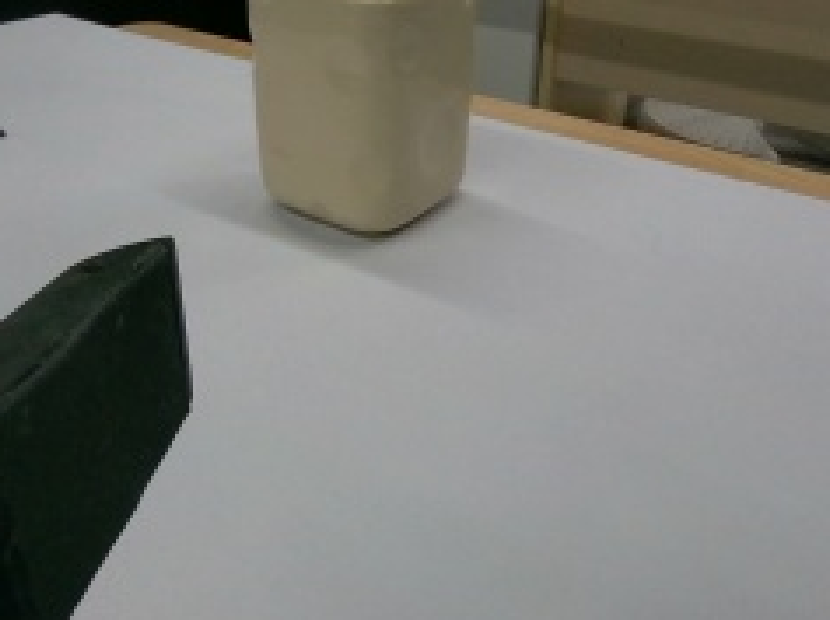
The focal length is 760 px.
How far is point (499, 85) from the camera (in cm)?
161.9
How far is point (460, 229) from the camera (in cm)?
35.1
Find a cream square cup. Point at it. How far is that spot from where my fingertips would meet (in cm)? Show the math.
Where the fingertips would meet: at (510, 268), depth ≈ 11.2 cm
Cream square cup: at (362, 19), depth ≈ 28.9 cm
Forward = object depth − fingertip depth = 28.9 − 11.2 = 17.7 cm
Right of the fingertips ≈ -4.2 cm
Down from the fingertips ≈ -8.4 cm
Total distance = √(forward² + right² + down²) = √(17.7² + (-4.2)² + (-8.4)²) = 20.0 cm
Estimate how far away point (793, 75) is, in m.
1.337
